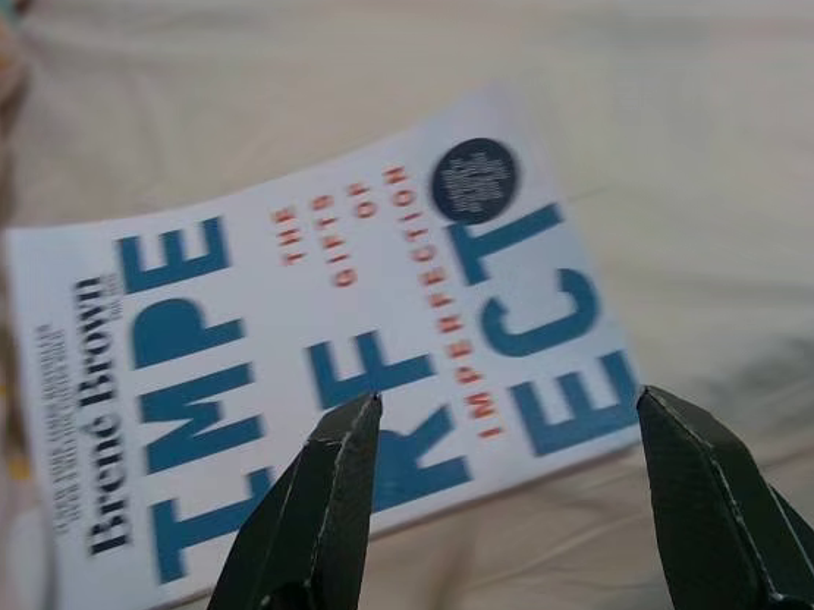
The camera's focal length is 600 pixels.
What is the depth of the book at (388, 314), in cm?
19.7
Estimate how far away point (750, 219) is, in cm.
23.7
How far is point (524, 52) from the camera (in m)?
0.307
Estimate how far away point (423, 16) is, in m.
0.335
